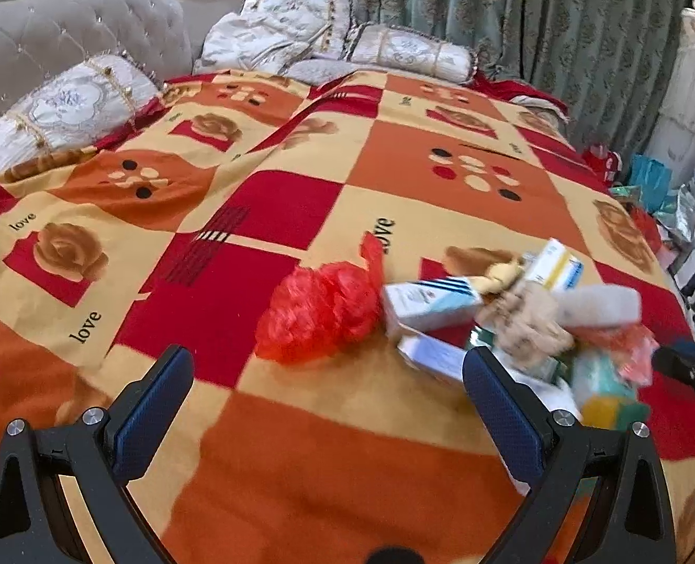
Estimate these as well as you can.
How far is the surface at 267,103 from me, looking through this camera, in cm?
82.0 centimetres.
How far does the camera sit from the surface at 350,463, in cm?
16.7 centimetres.
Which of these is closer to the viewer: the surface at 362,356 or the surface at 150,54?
The surface at 362,356.
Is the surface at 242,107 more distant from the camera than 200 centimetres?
No.
